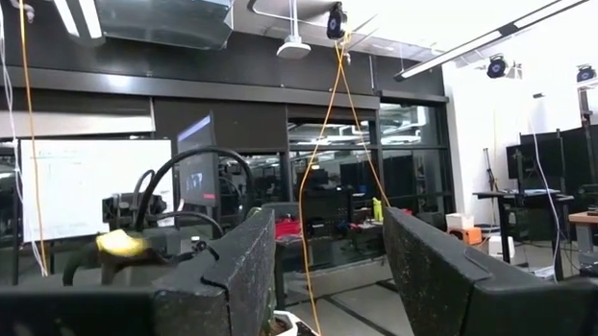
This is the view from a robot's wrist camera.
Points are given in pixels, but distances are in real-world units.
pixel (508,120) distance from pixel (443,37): 1.82 metres
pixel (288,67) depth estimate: 4.34 metres
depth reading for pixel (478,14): 4.00 metres
